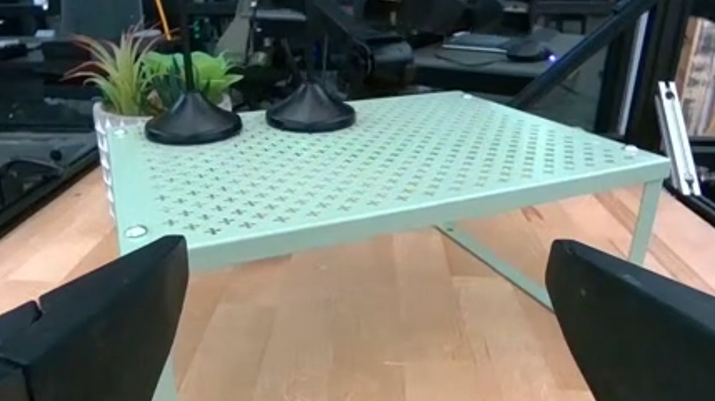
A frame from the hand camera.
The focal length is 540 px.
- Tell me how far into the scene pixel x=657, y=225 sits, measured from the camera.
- 58.5 cm.
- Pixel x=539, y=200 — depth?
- 30.6 cm.
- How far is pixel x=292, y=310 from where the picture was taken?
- 42.0 cm.
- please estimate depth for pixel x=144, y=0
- 294.1 cm.
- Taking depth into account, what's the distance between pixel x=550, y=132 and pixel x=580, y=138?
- 2.3 cm.
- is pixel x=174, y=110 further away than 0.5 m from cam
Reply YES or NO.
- NO.
